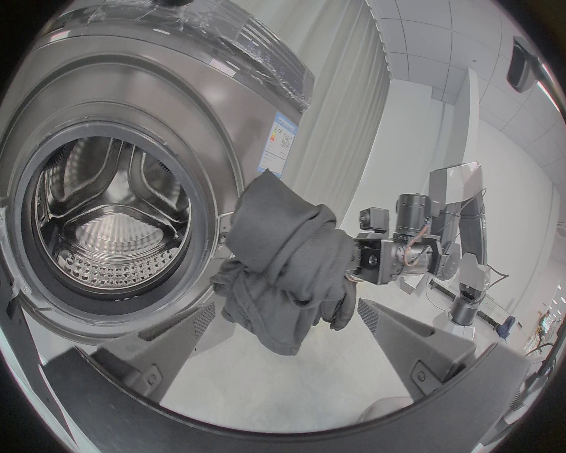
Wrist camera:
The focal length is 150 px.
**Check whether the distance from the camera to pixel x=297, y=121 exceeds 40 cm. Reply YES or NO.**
NO

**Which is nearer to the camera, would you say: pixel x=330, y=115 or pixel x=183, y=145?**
pixel x=183, y=145

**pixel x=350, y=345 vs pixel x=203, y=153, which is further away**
pixel x=350, y=345

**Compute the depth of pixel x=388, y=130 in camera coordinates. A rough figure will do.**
174 cm

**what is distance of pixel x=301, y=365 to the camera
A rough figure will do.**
46 cm

